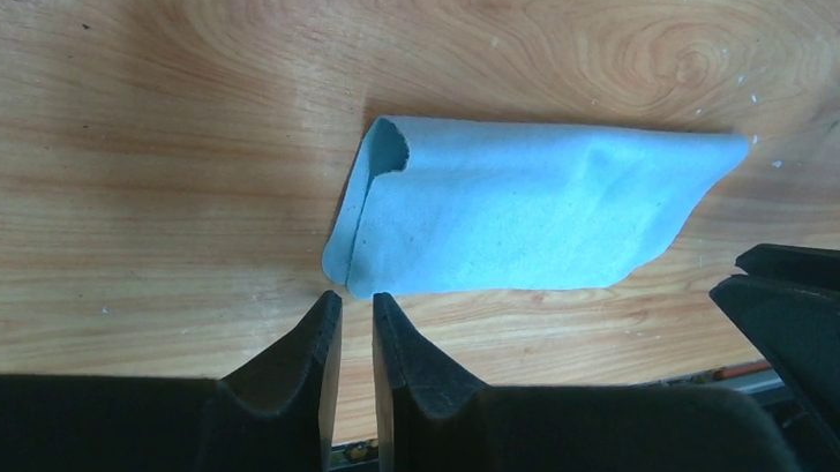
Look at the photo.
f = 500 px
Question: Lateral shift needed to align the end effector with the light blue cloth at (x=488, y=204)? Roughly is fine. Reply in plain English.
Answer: From here, 4 cm to the right.

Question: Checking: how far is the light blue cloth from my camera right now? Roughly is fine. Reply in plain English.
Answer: Its depth is about 15 cm.

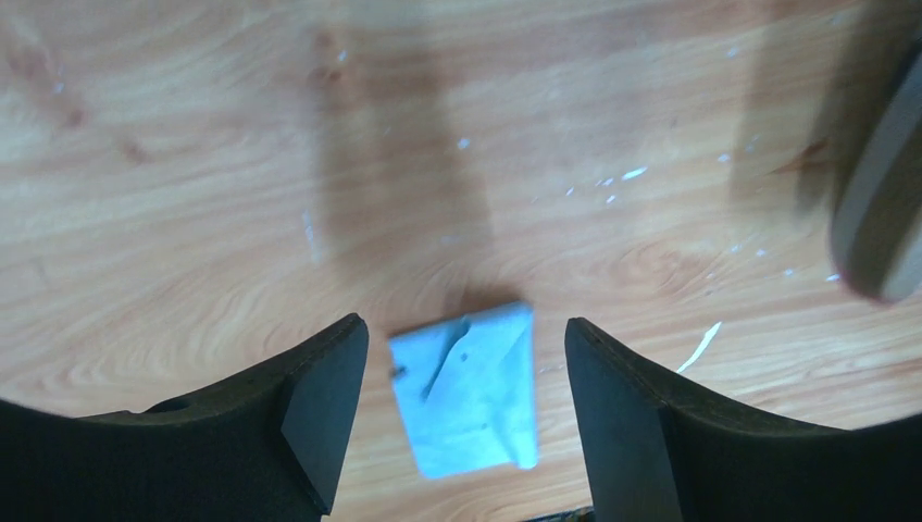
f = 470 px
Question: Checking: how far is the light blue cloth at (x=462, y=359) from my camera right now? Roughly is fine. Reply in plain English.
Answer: Its depth is about 21 cm.

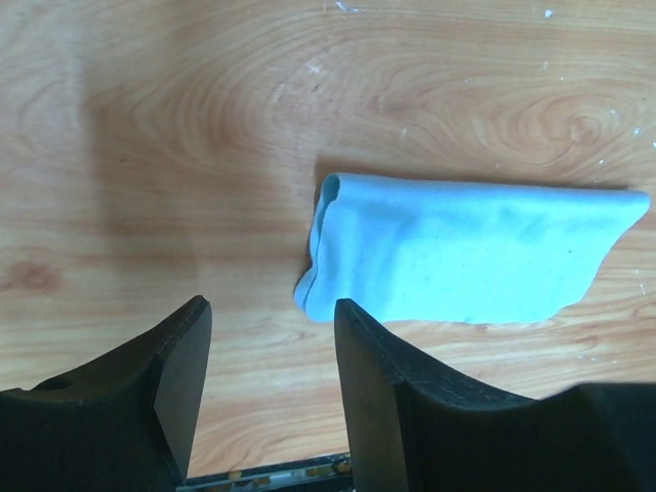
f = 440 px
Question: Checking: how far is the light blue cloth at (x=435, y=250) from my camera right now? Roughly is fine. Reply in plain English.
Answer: Its depth is about 17 cm.

